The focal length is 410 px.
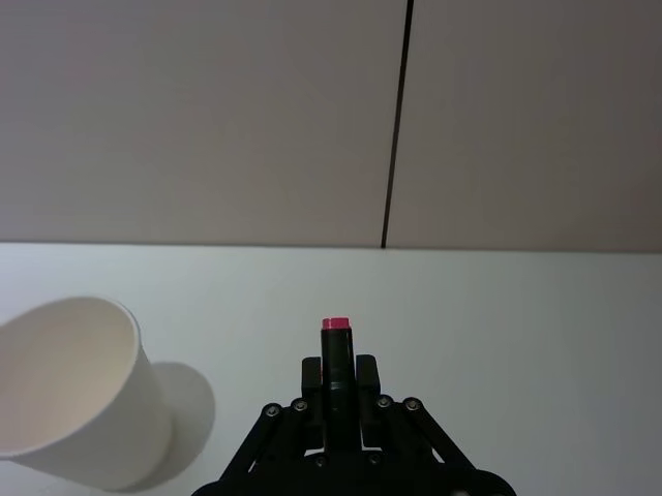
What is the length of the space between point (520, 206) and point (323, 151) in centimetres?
18.9

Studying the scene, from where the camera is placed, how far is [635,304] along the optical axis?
0.376 meters

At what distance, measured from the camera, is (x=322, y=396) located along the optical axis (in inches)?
5.95

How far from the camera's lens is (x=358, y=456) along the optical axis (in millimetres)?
120

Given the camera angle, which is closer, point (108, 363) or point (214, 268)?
point (108, 363)

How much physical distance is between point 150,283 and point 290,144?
19.3cm

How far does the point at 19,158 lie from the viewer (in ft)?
1.150

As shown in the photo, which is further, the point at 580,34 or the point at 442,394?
the point at 442,394

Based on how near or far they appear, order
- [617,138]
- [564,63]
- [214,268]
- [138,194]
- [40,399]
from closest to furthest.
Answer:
[40,399] < [564,63] < [617,138] < [138,194] < [214,268]

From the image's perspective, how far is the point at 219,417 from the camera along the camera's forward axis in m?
0.302

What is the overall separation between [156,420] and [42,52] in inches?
10.50

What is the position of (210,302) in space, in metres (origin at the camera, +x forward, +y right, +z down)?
(0.375, -0.109, 0.050)

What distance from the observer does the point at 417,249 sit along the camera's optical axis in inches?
16.50

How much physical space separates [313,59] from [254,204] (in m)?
0.145

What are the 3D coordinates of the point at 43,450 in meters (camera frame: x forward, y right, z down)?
(0.180, -0.127, 0.090)

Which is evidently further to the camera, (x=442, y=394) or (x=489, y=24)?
(x=442, y=394)

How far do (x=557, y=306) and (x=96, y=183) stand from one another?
0.437m

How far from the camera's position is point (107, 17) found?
26.8cm

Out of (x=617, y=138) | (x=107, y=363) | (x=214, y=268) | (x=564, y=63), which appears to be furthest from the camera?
(x=214, y=268)

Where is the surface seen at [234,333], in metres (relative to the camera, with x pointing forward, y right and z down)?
(0.352, -0.082, 0.073)

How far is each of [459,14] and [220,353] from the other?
306 millimetres

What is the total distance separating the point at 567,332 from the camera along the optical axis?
35.6 cm

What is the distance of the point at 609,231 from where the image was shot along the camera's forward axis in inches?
15.49
